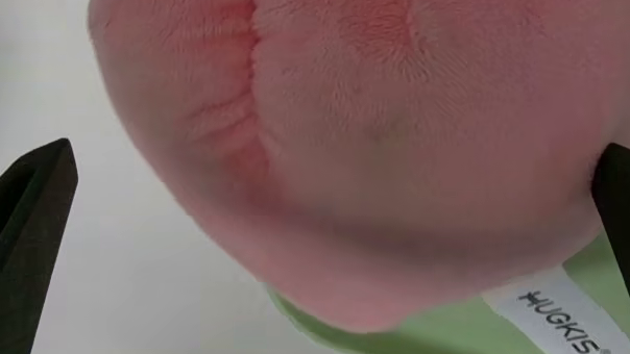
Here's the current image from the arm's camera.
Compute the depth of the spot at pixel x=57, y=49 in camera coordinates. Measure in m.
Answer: 0.287
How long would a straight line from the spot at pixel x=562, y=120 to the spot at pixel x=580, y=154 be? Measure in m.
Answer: 0.008
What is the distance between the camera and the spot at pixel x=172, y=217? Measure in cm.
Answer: 28.4
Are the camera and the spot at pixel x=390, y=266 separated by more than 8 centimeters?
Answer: yes
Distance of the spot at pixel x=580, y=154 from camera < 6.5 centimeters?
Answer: no
